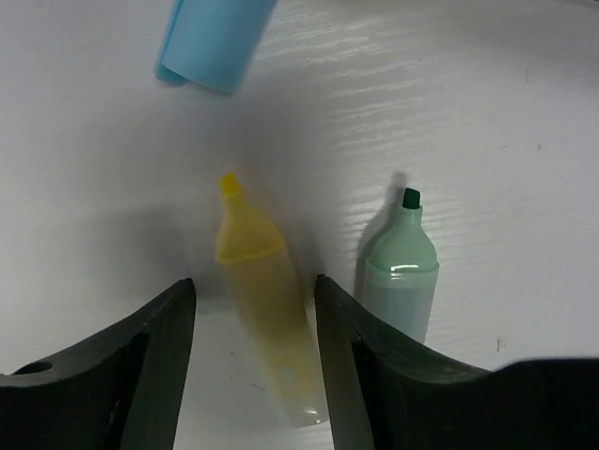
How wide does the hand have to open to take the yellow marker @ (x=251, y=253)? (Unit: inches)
I'd estimate 0.9 in.
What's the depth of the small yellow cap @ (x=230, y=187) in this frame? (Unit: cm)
13.4 cm from the camera.
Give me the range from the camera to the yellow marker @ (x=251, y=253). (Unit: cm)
About 13.3 cm from the camera.
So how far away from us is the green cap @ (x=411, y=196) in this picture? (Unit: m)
Around 0.132 m.
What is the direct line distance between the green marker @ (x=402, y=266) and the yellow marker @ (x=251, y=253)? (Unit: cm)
About 5.0 cm apart.
